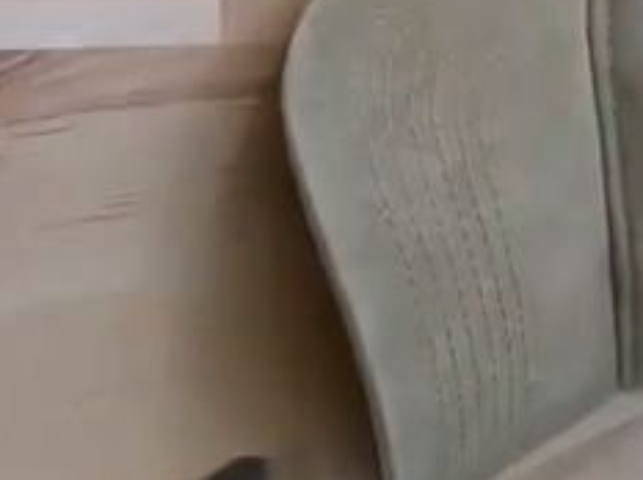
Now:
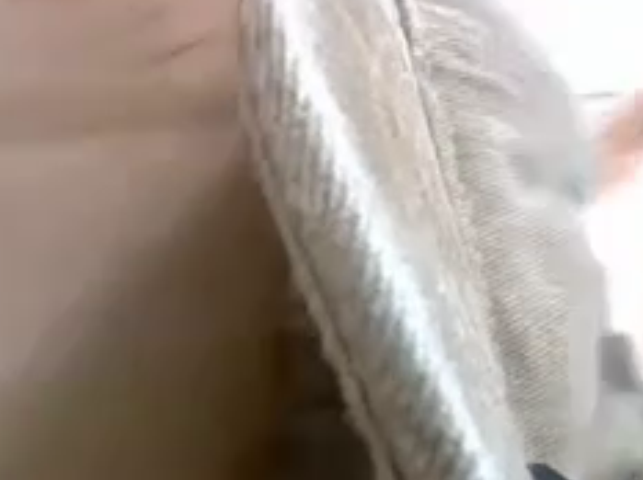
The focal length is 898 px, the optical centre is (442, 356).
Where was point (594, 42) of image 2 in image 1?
out of view
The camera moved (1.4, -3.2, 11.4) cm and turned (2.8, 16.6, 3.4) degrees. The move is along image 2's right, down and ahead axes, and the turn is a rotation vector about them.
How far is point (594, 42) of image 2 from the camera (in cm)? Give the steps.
In image 1: out of view, so can't triangulate
Estimated depth ≈ 35.2 cm
